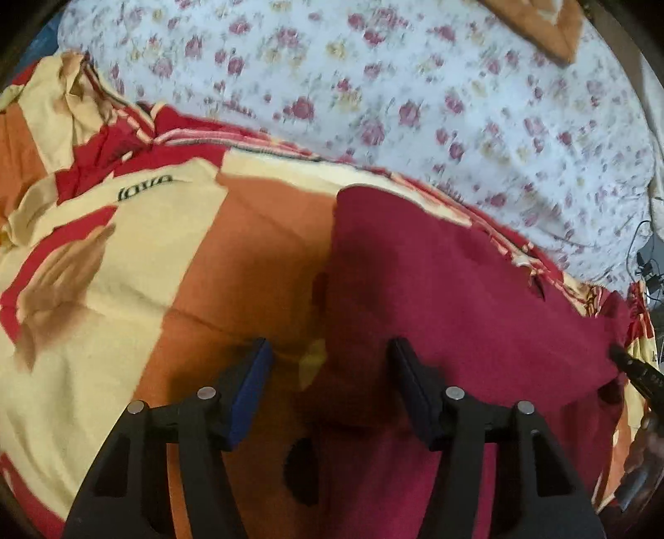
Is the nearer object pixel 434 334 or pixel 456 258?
pixel 434 334

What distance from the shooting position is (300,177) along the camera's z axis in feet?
0.708

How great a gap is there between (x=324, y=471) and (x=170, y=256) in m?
0.137

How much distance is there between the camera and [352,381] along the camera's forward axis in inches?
4.13

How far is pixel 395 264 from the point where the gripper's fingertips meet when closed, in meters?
0.056

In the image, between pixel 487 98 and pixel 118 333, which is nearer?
pixel 118 333

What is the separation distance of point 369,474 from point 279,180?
0.709 feet

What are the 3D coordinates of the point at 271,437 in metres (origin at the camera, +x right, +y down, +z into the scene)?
(-0.026, 0.069, 0.092)

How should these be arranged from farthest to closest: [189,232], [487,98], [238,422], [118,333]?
[487,98]
[189,232]
[118,333]
[238,422]

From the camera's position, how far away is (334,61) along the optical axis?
0.195 metres

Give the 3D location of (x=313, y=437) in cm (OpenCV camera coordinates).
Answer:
(-0.8, 7.0, 9.6)

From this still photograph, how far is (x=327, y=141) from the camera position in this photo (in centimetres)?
24.1

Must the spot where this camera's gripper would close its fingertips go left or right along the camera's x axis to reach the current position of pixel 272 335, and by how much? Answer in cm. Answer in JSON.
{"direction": "left", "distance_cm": 2.9}

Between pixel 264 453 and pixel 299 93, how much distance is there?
0.292 meters

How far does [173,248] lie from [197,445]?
0.118 meters

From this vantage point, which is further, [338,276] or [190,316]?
[338,276]

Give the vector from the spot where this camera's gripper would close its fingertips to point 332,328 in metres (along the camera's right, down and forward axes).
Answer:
(0.000, -0.011, -0.010)

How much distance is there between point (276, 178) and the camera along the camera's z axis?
8.12 inches

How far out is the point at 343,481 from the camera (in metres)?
0.081

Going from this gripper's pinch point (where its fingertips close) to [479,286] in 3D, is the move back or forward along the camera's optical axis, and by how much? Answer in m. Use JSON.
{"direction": "forward", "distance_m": 0.037}

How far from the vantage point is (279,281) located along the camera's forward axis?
14.1 cm

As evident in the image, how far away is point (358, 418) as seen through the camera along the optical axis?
0.097 meters

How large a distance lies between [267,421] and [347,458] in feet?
0.125

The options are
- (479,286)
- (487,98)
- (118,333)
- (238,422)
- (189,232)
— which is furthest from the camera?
(487,98)

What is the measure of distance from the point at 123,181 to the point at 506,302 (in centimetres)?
34.0

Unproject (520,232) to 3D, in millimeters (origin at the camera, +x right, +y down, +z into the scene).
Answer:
(274, -66, 294)

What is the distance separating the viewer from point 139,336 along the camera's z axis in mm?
95
